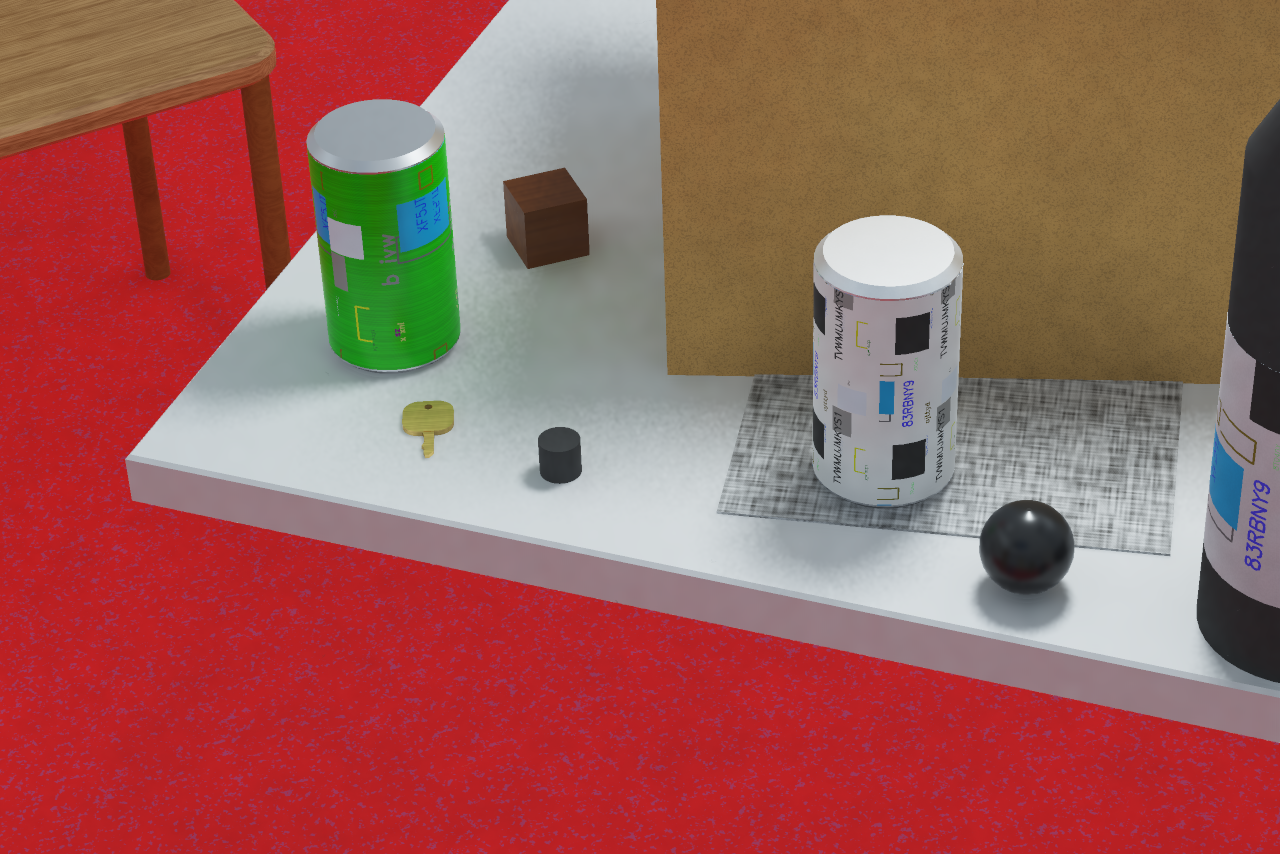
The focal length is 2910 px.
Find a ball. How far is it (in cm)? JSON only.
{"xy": [1026, 547], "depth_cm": 125.5}
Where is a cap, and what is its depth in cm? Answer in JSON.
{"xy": [560, 455], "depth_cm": 134.8}
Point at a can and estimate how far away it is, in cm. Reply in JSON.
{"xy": [385, 235], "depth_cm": 138.3}
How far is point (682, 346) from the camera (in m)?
1.416
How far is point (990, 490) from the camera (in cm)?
134.2
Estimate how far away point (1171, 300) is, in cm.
138.0
